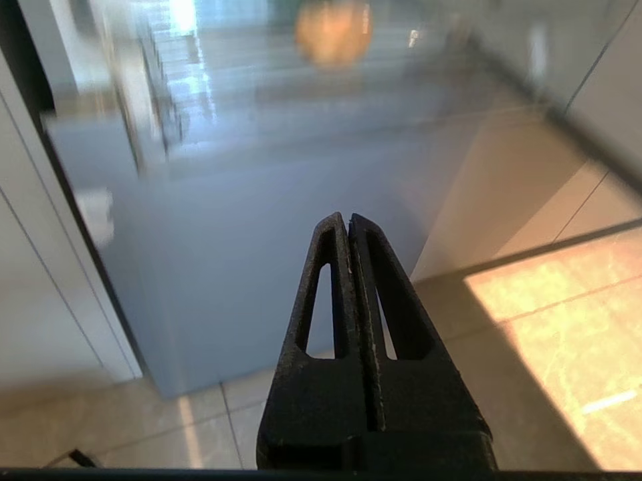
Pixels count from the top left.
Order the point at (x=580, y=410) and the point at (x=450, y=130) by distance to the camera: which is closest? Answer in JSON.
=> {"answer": "point at (x=450, y=130)"}
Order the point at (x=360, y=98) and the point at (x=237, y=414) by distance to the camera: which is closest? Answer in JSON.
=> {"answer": "point at (x=360, y=98)"}
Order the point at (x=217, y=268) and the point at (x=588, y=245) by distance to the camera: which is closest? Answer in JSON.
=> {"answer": "point at (x=217, y=268)"}
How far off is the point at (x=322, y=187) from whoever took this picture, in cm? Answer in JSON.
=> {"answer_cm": 65.8}
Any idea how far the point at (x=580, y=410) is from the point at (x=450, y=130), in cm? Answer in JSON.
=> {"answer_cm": 87.7}
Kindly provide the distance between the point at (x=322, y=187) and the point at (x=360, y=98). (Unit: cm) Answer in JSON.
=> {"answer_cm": 14.9}
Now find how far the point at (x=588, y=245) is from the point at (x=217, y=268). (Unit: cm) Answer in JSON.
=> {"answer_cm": 133.5}
